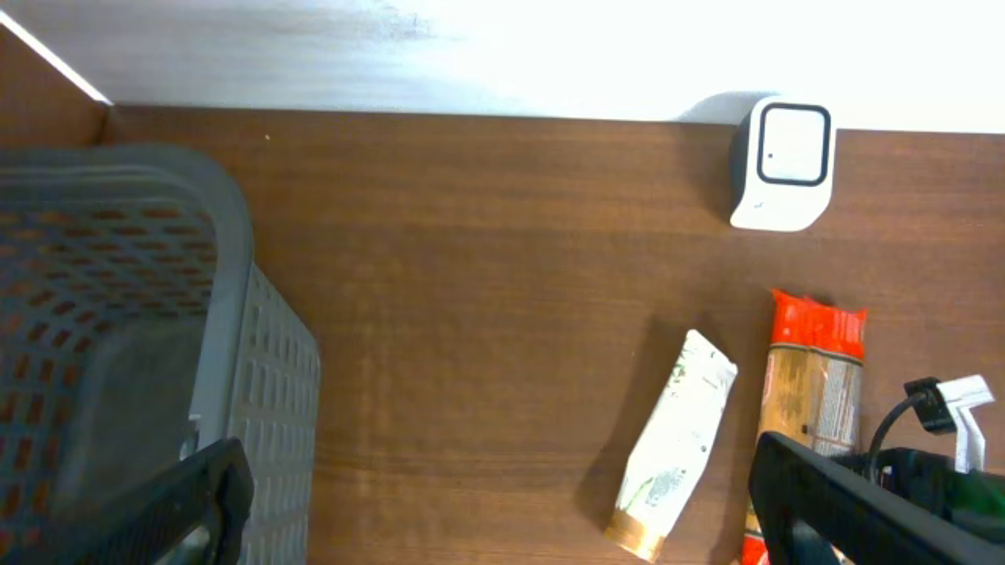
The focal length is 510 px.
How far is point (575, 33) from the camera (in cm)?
51.0
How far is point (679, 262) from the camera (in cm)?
57.4
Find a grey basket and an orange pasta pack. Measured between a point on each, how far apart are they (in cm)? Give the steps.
Grey basket: pixel (159, 347), depth: about 52.8 cm
Orange pasta pack: pixel (811, 394), depth: about 48.9 cm
Offset in the image plane: about 65.8 cm
Depth offset = 52.8 - 48.9 = 3.9 cm
Distance = sqrt(offset in the image plane^2 + depth offset^2) = sqrt(65.8^2 + 3.9^2) = 65.9 cm
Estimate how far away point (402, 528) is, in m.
0.488
